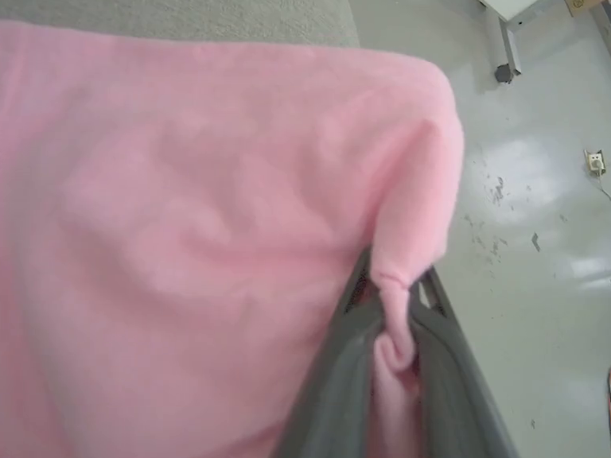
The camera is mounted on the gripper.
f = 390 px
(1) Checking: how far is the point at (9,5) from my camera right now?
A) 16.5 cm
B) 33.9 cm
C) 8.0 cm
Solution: A) 16.5 cm
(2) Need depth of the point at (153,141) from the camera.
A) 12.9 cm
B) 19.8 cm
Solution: A) 12.9 cm
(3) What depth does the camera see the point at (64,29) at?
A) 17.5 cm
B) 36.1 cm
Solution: A) 17.5 cm
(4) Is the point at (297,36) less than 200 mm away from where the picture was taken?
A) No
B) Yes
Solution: A) No
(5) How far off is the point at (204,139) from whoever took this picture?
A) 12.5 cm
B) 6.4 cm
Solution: A) 12.5 cm
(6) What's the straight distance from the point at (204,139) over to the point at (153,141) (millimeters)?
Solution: 16 mm
